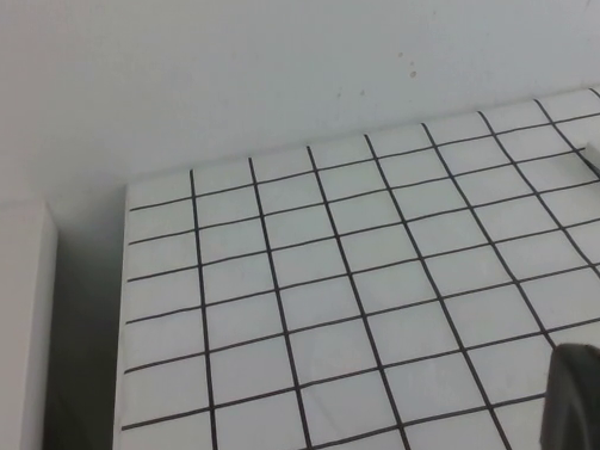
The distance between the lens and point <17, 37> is 0.51 metres.
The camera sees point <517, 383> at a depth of 0.41 metres.
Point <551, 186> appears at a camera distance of 0.54 metres.
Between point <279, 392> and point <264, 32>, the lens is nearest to point <279, 392>.
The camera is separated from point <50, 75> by 0.53 metres.
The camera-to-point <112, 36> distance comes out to 0.52 metres.
